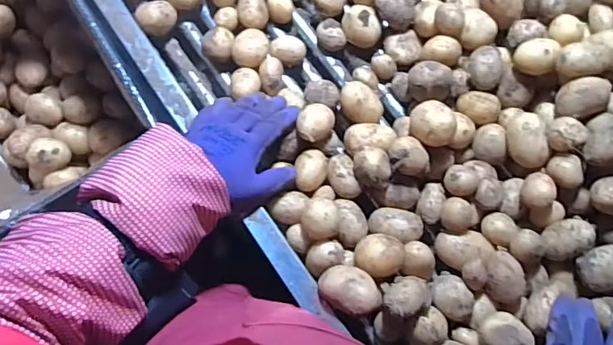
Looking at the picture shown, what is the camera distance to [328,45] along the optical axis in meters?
0.59

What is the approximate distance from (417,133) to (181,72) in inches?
11.81

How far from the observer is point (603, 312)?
1.536 ft

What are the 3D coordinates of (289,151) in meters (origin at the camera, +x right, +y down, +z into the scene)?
(-0.019, -0.024, 0.543)

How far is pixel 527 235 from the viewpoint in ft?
1.59

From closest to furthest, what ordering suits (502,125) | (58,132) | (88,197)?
(88,197) < (502,125) < (58,132)

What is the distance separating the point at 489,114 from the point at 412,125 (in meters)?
0.10

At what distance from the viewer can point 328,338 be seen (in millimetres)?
400

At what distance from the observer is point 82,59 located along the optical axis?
0.72 metres

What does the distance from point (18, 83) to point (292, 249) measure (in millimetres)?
535

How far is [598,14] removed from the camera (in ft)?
1.76

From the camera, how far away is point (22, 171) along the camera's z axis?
2.356ft

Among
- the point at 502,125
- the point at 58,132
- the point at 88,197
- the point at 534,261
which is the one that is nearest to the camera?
the point at 88,197

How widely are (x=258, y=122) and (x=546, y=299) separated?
338 mm

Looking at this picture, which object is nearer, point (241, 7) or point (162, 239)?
point (162, 239)

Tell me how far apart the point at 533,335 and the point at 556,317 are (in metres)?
0.04

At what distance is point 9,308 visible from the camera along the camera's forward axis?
30.6cm

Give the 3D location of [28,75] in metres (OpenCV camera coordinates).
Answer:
(-0.425, -0.149, 0.734)

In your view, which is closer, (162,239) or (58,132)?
(162,239)

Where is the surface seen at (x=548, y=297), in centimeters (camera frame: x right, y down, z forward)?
(23.6, 12.2, 46.9)

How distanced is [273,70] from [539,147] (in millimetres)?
305

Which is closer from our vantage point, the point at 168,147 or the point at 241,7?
the point at 168,147

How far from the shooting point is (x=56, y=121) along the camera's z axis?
2.339 feet
